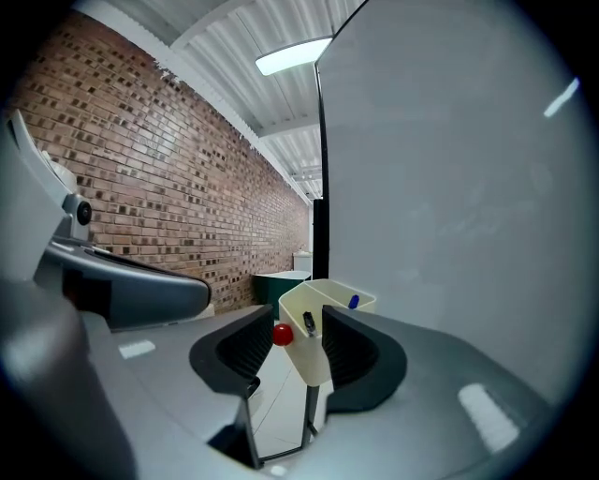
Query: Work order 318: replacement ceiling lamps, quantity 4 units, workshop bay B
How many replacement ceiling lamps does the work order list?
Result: 4 units
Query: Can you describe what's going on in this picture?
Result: A wide-angle view looks out past a gripper with two dark, ridged fingers toward a pale cream container with a few small items at it. A brick wall runs along the left and a large smooth grey panel fills the right. Overhead there is a corrugated white ceiling with a bright light.
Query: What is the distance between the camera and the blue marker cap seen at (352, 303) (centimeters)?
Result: 14
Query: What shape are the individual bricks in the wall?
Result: Rectangular
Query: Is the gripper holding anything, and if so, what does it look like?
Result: It seems to be at a small red rounded object
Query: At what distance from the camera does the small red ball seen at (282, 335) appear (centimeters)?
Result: 16
